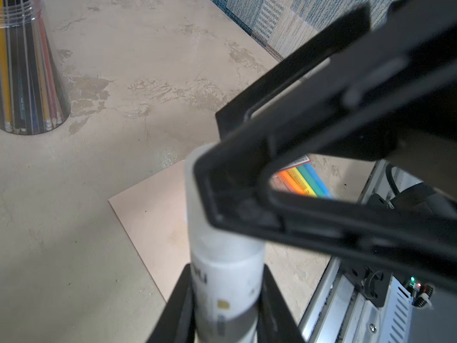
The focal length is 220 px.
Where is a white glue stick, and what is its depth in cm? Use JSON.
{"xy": [227, 255], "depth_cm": 6.1}
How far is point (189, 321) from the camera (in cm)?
7.5
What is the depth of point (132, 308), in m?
0.222
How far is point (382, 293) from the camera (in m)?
0.324
